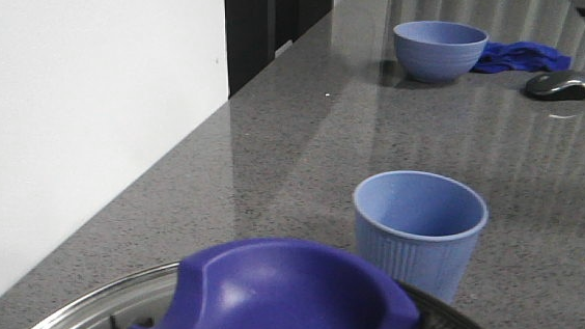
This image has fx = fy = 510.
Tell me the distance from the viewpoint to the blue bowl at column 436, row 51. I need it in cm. From where the picture was taken, the blue bowl at column 436, row 51 is about 70.5 cm away.
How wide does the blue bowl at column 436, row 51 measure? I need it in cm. A gripper closing on the blue bowl at column 436, row 51 needs an opening of about 11.7 cm.
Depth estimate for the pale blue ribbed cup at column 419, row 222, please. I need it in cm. In this image, the depth of the pale blue ribbed cup at column 419, row 222 is roughly 35.6 cm.
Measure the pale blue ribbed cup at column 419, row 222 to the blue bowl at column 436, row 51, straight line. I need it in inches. As the crow flies, the pale blue ribbed cup at column 419, row 222 to the blue bowl at column 436, row 51 is 17.1 in.
